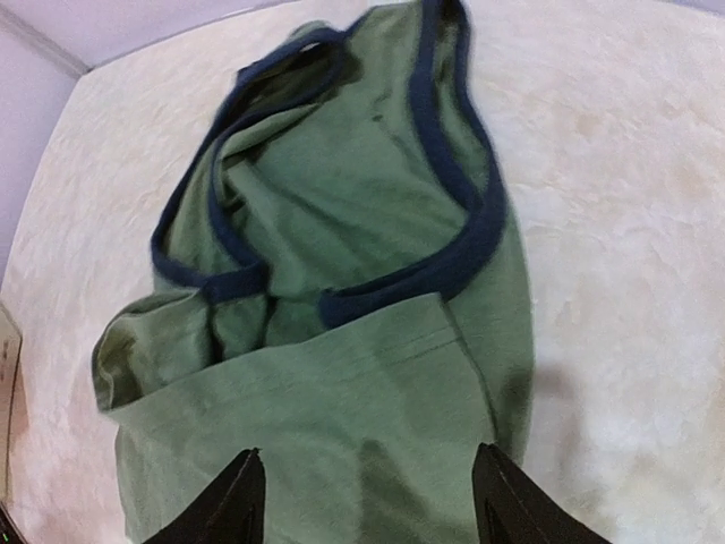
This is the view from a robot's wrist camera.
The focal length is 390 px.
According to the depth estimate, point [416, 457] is 159 millimeters from the camera.
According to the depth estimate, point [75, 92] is 474 millimeters from the camera.
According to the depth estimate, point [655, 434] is 144 millimeters from the camera.
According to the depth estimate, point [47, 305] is 346 millimeters from the camera.
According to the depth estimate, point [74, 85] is 513 millimeters from the camera.
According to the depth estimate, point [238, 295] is 213 millimeters from the camera.
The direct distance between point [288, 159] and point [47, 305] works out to 355 millimeters.
